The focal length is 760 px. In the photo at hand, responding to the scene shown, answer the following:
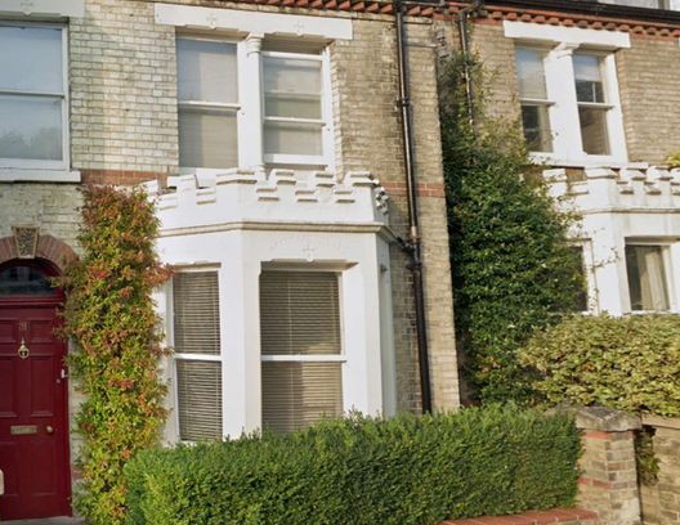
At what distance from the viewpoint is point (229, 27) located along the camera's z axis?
31.7 ft

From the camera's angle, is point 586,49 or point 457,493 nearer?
point 457,493

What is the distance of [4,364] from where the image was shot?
326 inches

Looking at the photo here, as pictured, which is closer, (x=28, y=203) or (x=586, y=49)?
(x=28, y=203)

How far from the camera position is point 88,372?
8098 millimetres

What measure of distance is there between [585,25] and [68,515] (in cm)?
1041

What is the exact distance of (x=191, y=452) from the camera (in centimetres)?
596

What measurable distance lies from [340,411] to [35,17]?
19.0ft

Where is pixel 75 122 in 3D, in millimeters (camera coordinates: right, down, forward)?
(-3093, -1633, 8845)

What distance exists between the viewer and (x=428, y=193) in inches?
397

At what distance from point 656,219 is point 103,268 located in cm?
782

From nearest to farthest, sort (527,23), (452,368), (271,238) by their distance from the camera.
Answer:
(271,238) < (452,368) < (527,23)

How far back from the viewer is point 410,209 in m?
9.89

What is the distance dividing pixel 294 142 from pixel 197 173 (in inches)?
57.3

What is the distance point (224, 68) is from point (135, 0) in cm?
136

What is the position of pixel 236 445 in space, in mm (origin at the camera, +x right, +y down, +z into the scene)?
(-842, 1490, 6149)

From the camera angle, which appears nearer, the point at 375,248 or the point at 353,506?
the point at 353,506

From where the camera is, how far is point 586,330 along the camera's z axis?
8.55m

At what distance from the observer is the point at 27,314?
845 cm

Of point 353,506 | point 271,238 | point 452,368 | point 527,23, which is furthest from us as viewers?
point 527,23

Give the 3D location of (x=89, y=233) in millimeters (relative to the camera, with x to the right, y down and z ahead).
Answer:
(-2799, -324, 8451)

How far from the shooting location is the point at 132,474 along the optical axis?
6.54 metres

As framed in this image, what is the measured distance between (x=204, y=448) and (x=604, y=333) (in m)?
4.54
